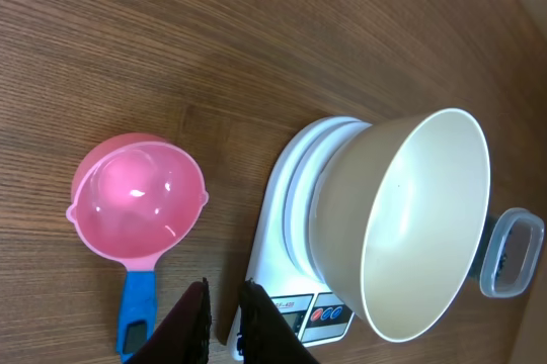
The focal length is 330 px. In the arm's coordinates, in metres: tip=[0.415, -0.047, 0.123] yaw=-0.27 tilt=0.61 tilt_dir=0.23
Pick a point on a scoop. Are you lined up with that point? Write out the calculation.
Scoop: pixel (139, 185)
Going straight down, the gripper lands at: (120, 205)
Error right in the image ≈ 0.011 m
Error up in the image ≈ 0.011 m
Image right, in the arm's axes = (cos(yaw), sin(yaw)) = (cos(-0.27), sin(-0.27)) = (0.964, -0.267)
Image up, in the arm's axes = (-sin(yaw), cos(yaw)) = (0.267, 0.964)
Move = error right · image right + error up · image up = 0.011 · (0.964, -0.267) + 0.011 · (0.267, 0.964) = (0.014, 0.008) m
Goal = tip + move = (0.415, -0.047) + (0.014, 0.008) = (0.429, -0.039) m
Length of the move = √(0.014² + 0.008²) = 0.016 m
Lined up (within 0.02 m)? 0.016 < 0.02, so yes
